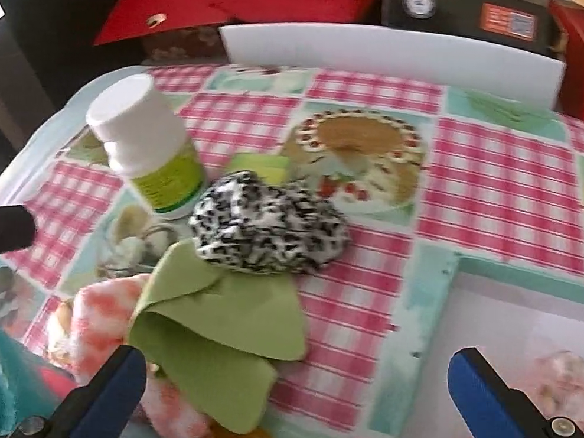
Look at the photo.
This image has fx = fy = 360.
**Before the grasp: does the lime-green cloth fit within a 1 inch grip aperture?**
No.

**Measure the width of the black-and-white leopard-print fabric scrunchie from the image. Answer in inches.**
2.0

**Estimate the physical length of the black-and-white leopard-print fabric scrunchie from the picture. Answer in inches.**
3.6

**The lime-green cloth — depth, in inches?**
6.6

